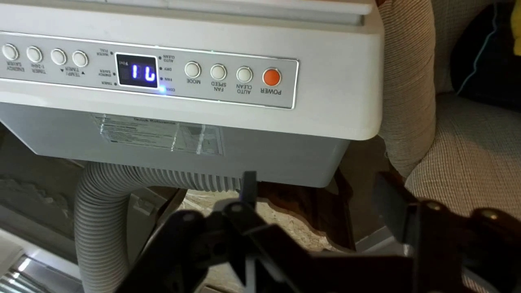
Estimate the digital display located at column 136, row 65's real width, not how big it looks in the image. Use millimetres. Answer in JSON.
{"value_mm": 40}
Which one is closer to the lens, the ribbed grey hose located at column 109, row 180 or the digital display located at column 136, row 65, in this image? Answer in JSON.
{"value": "digital display"}
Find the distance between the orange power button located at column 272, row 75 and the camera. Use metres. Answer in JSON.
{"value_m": 0.287}
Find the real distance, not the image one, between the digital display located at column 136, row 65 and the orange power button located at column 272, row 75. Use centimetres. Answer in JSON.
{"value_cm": 13.4}
